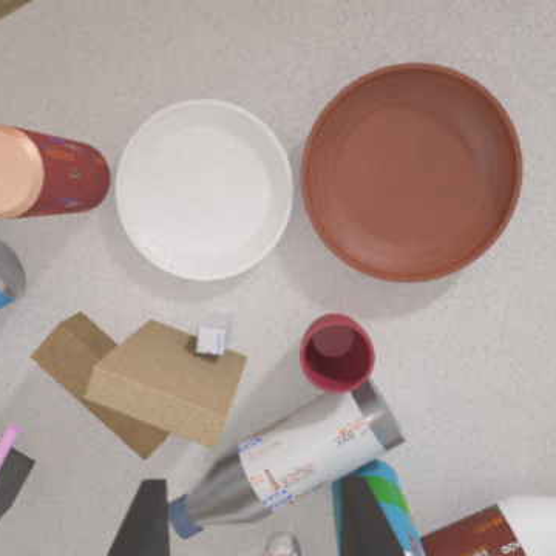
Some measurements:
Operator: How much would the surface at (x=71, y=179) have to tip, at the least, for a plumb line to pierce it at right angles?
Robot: ~90 deg
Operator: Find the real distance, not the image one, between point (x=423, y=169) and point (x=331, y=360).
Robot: ~0.154 m
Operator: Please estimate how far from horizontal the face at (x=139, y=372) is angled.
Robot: ~90 deg
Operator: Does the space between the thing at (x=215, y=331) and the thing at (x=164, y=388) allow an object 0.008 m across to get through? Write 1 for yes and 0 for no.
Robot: 0
